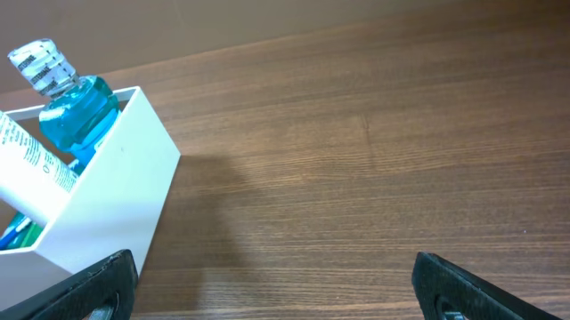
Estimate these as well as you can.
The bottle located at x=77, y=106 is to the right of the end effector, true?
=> No.
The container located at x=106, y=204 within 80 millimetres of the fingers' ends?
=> No.
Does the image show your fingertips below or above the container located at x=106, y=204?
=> Below.
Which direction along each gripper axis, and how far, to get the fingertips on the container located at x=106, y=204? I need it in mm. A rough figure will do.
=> Left: 141 millimetres; down: 57 millimetres; forward: 120 millimetres.
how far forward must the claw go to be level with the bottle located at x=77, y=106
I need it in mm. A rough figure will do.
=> 153 millimetres.
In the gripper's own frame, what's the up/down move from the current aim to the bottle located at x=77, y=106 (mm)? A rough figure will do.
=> Up: 14 millimetres.
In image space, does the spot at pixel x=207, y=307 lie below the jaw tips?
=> Yes.
